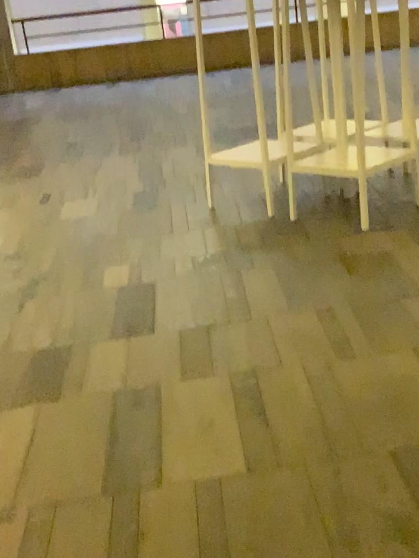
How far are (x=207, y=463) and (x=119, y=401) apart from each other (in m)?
0.51

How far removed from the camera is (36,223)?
191 inches

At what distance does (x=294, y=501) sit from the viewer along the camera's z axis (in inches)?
81.6

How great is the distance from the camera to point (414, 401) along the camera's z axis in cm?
247

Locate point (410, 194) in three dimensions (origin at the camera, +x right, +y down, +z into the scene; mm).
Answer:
(1018, -430, 4424)

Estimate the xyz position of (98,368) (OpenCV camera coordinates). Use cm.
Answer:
(-37, 30, 297)

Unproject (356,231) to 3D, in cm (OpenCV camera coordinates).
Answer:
(68, -22, 403)

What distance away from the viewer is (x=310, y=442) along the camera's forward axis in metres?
2.32

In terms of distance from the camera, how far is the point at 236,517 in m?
2.04

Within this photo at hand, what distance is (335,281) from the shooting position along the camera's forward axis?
3.46 metres

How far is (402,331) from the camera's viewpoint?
9.62ft

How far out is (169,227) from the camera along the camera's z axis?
445 centimetres

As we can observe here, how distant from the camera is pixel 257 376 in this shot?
2.75m
